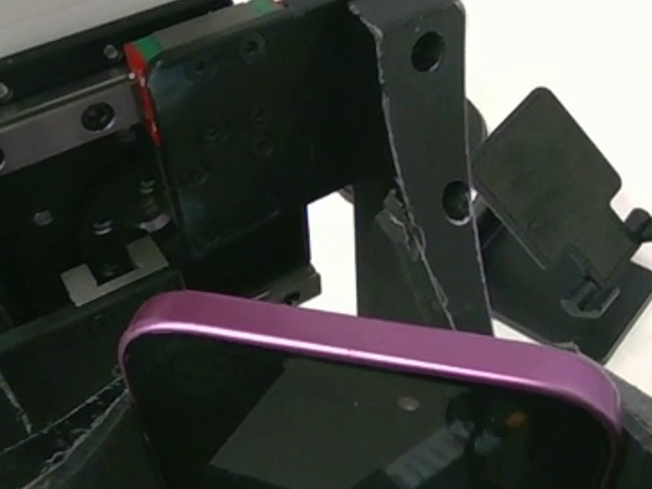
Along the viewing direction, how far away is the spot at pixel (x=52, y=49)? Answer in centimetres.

14.3 cm.

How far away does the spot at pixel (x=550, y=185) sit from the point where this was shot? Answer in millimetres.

366 mm.

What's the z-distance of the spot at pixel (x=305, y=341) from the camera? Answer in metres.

0.098 m.

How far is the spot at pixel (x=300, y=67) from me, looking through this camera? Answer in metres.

0.153 m.

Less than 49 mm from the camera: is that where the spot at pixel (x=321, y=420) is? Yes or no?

No.

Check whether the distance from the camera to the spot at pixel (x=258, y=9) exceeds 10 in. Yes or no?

No.

